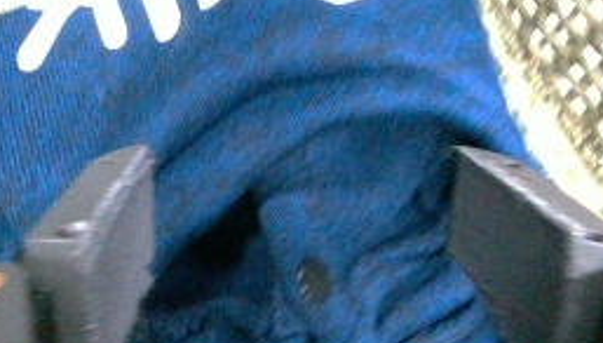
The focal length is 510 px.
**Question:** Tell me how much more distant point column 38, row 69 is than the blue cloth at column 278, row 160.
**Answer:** roughly 3.2 cm

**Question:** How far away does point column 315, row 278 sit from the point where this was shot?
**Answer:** roughly 13.6 cm

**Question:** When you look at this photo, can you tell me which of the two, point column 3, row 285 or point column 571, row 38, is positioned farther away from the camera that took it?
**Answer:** point column 571, row 38

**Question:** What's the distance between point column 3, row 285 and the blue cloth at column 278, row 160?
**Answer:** roughly 8.4 cm

